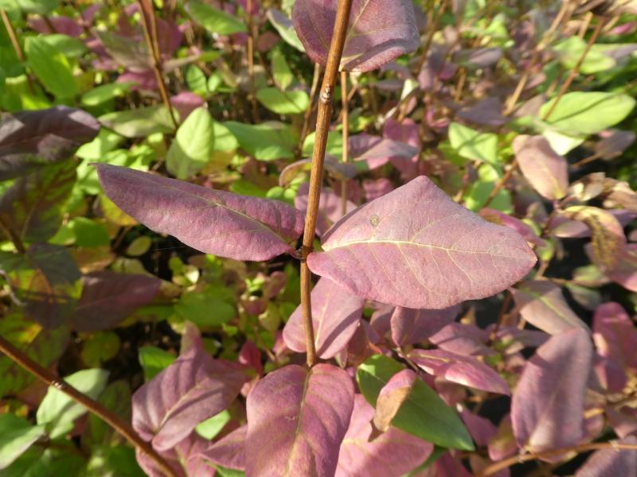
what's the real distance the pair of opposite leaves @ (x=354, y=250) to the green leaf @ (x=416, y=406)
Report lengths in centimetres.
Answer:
Somewhere around 6.8 cm.
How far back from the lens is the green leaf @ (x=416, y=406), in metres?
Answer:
Approximately 0.153 m.
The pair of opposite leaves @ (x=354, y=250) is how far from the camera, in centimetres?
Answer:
Somewhere near 11.3 cm.
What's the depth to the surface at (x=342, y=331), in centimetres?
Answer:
15.1 cm.
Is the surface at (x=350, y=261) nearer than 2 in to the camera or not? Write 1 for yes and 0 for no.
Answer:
0
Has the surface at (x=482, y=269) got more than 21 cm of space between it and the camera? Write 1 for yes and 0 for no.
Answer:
0
